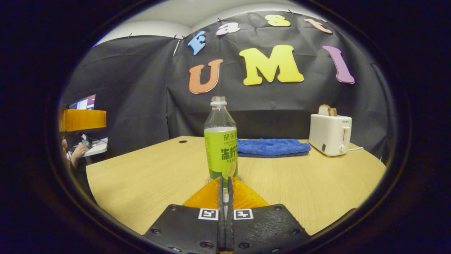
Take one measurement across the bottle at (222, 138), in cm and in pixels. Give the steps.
Real size ≈ 5.3 cm
Edge pixels: (205, 140), (237, 138)
Size in the image = sqrt((237 - 205)^2 + (140 - 138)^2) = 32 px
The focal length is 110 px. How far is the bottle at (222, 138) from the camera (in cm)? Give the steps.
Distance = focal length * real size / size in the image = 110 * 5.3 / 32 = 18.2 cm
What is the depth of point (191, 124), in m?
0.822
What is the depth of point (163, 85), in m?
0.842
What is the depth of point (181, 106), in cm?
82.8
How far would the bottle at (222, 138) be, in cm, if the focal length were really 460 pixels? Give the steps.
Distance = focal length * real size / size in the image = 460 * 5.3 / 32 = 76.2 cm
